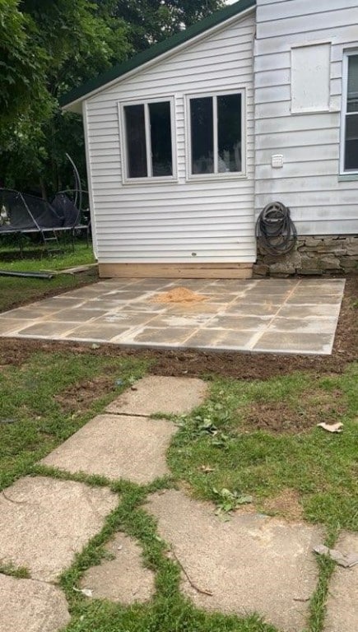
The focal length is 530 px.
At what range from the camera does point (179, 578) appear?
164cm

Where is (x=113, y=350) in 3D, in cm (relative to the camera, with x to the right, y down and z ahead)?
(-51, 27, 410)

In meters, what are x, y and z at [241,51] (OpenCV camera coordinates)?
(0.85, -3.58, 7.10)

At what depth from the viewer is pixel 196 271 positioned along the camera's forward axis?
25.8 ft

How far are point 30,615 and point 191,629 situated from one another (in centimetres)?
46

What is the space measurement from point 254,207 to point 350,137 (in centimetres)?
152

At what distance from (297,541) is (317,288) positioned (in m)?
4.98

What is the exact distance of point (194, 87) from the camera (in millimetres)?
7367

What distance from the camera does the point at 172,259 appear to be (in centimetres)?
798

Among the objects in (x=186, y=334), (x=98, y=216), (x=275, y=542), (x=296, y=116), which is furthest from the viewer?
(x=98, y=216)

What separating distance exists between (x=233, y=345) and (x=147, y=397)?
1101 millimetres

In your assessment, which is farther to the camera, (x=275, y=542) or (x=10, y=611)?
(x=275, y=542)

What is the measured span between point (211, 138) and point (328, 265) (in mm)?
2430

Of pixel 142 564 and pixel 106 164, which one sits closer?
pixel 142 564

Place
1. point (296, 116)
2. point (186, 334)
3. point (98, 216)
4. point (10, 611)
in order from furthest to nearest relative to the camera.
point (98, 216) > point (296, 116) > point (186, 334) > point (10, 611)

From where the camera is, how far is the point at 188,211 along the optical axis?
305 inches

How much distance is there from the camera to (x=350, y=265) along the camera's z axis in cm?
719

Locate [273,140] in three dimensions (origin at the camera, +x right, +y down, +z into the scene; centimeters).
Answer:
(128, -237, 709)

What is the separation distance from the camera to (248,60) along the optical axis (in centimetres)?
709

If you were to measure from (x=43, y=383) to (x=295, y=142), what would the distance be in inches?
203

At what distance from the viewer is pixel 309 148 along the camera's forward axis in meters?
6.97

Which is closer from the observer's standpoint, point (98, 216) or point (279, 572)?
point (279, 572)

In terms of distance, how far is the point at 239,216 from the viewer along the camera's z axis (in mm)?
7496
